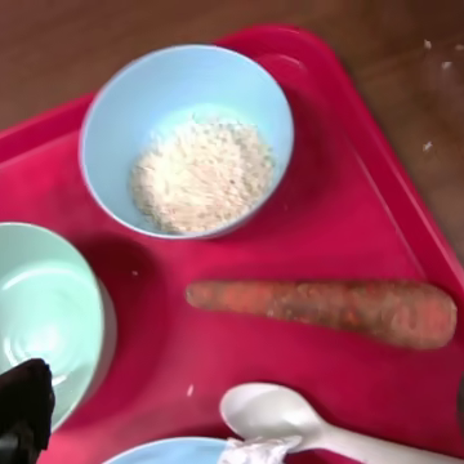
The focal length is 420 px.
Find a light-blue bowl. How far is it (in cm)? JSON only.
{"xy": [188, 135], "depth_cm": 27.4}
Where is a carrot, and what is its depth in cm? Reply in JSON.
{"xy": [322, 309], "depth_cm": 22.1}
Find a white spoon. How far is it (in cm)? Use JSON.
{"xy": [284, 415], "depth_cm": 22.3}
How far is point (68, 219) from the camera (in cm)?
27.6
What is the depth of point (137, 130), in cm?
27.2
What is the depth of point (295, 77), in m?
0.29
